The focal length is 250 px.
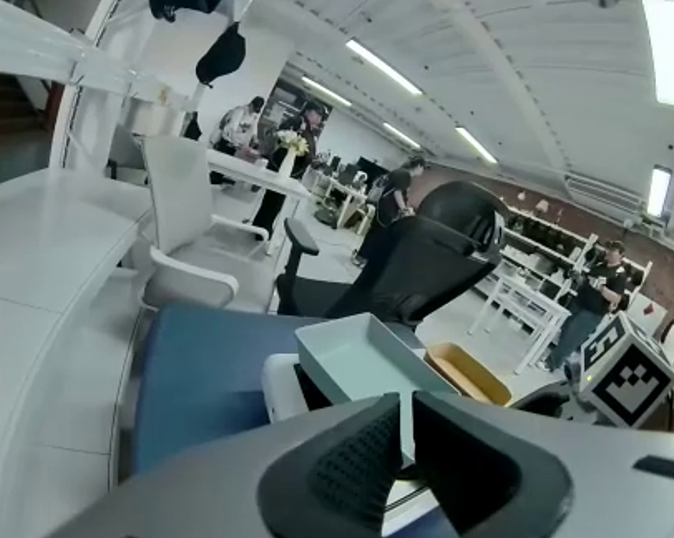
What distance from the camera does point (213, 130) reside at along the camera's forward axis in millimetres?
4044

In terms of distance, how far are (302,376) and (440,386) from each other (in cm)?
20.2

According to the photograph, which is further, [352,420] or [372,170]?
[372,170]

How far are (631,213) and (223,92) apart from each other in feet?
23.200

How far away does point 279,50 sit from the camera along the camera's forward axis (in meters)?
3.826

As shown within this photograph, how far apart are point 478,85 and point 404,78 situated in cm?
102.4

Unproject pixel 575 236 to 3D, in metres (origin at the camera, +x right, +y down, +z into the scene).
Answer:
(3.819, -0.541, 2.879)

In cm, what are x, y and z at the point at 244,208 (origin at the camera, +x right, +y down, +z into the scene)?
(-144.3, -92.1, 386.3)

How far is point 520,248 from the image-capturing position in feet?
12.100

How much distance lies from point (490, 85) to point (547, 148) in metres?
1.310

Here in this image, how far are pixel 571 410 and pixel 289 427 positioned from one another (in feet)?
0.828

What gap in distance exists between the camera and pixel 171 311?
474 mm

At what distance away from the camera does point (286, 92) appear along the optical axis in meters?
4.859

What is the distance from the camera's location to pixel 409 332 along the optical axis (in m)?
0.729

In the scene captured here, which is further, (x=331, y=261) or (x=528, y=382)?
(x=331, y=261)

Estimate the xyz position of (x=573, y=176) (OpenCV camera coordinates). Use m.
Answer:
(3.766, -1.563, 2.770)

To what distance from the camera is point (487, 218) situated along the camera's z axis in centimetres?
57.2

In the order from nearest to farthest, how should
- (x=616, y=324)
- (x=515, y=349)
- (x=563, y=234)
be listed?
(x=616, y=324), (x=515, y=349), (x=563, y=234)

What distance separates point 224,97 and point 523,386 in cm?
600.6

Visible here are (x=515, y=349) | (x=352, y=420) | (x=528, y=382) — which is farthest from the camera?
(x=515, y=349)

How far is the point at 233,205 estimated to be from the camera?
3.820 meters

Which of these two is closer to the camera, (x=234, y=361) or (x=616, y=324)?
(x=616, y=324)

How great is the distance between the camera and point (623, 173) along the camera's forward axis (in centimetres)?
189.8
